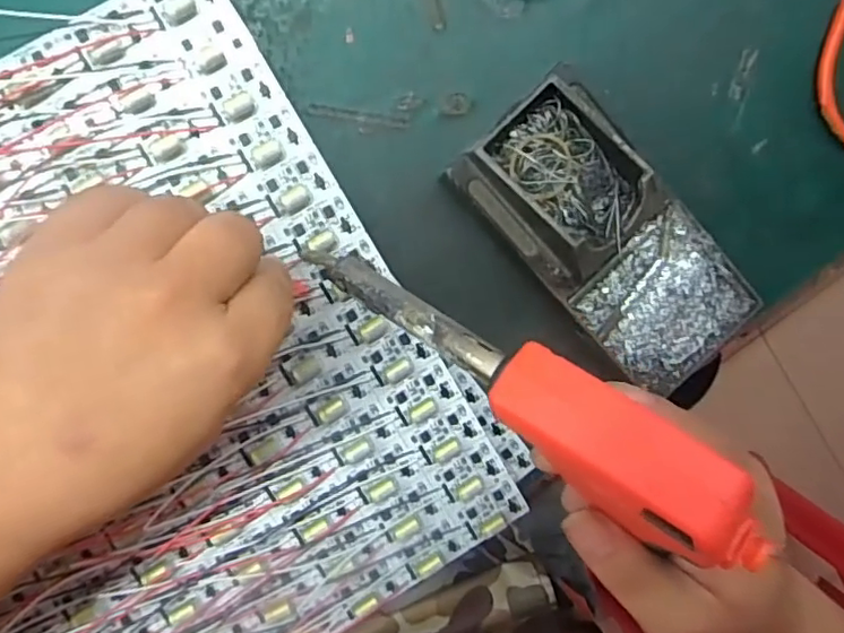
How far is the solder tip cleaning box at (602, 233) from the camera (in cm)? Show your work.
Opposite edges: (498, 123), (716, 365)
Actual size across the line of sight ~ 15.6 cm
Size in the image = sqrt((716 - 498)**2 + (365 - 123)**2) = 326 px
Focal length ~ 660 px
Distance from the camera = focal length * actual size / size in the image = 660 * 15.6 / 326 = 31.6 cm
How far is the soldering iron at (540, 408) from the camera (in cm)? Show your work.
Opposite edges: (300, 254), (772, 553)
Actual size across the line of sight ~ 19.7 cm
Size in the image = sqrt((772 - 300)**2 + (553 - 254)**2) = 559 px
Distance from the camera = focal length * actual size / size in the image = 660 * 19.7 / 559 = 23.3 cm
